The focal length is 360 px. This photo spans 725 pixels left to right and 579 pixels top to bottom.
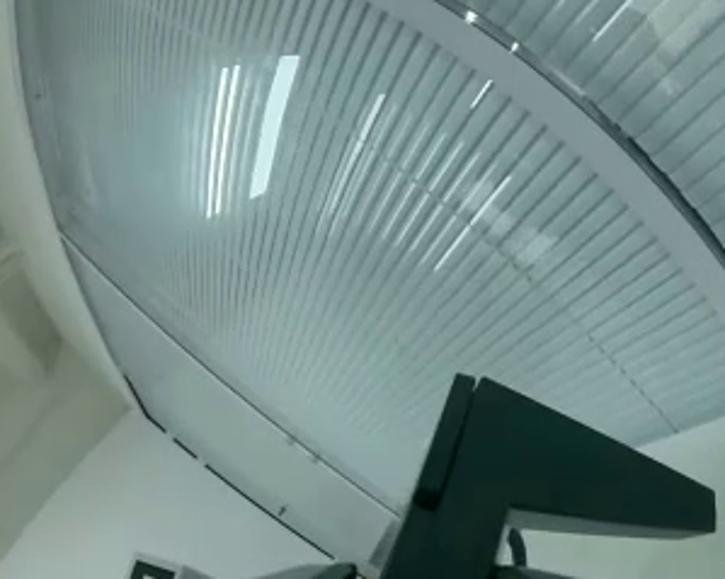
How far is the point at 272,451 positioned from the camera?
134.9 centimetres

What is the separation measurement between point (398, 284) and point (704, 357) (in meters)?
0.428

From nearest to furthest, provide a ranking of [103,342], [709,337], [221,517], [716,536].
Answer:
[716,536] → [709,337] → [103,342] → [221,517]

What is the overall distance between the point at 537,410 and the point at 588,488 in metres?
0.028

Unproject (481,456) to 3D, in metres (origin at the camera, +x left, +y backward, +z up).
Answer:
(-0.030, -0.084, -0.042)

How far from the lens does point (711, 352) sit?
0.313 m

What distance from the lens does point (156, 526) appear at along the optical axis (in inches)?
93.08

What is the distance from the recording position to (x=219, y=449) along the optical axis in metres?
1.921

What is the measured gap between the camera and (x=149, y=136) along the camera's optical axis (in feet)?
2.280

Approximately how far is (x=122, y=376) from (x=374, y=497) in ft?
6.753

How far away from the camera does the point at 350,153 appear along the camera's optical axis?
48.6 centimetres

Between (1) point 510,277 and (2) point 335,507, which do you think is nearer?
(1) point 510,277

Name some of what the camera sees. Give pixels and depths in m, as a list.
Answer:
- telephone [493,509]: 0.077 m

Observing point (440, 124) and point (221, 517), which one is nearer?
point (440, 124)

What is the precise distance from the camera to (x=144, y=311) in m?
1.234

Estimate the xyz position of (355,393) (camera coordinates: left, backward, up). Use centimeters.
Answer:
(2.0, -78.8, -22.6)

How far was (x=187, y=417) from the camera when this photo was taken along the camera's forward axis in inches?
73.08

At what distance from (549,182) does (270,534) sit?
313.1cm
